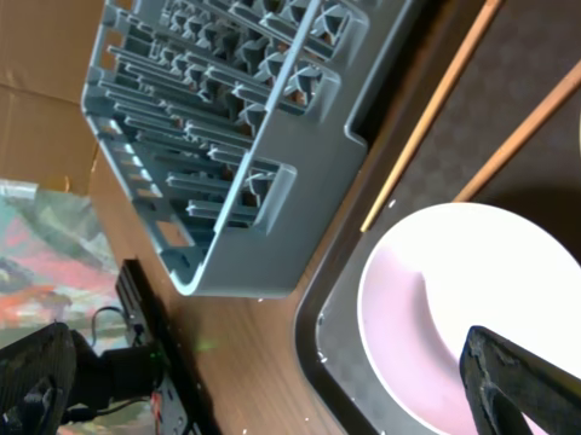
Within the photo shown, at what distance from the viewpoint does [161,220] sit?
0.395 m

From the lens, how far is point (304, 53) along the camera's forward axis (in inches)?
9.51

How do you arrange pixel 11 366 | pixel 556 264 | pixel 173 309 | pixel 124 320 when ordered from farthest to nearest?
pixel 124 320 > pixel 173 309 > pixel 556 264 > pixel 11 366

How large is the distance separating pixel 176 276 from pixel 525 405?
11.40 inches

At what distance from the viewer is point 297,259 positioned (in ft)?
1.124

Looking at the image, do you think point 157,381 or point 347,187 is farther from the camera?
point 157,381

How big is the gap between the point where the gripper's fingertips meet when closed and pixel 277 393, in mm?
298

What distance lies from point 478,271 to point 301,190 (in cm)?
13.1

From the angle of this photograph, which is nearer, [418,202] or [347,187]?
[418,202]

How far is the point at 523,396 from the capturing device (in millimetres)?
75

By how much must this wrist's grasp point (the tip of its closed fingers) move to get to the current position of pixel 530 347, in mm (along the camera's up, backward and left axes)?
(-35, -123, -134)

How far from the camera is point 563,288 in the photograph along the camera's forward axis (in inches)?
7.59

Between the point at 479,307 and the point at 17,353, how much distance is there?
9.23 inches

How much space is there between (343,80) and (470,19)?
0.088 metres

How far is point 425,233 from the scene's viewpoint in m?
0.232

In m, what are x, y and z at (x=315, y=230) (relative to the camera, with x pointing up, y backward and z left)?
(-0.011, -0.335, -0.020)

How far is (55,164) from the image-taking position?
32.43 inches

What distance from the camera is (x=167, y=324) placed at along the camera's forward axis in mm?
532

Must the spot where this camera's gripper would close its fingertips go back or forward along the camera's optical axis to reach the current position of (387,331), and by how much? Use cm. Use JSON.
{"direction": "forward", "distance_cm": 15.2}

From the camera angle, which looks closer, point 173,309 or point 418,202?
point 418,202

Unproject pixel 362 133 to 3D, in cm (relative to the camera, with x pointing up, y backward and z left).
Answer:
(6.7, -31.8, -5.7)

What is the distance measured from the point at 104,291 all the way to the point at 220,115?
858 millimetres

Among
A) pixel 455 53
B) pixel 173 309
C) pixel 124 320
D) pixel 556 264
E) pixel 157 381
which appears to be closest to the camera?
pixel 556 264

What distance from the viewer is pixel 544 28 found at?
0.232 meters

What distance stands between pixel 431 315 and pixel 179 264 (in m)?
0.210

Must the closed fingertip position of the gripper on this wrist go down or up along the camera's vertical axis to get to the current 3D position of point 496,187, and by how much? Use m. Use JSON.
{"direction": "up", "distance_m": 0.052}

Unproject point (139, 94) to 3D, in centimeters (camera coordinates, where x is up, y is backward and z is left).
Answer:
(19.2, -59.6, 23.6)
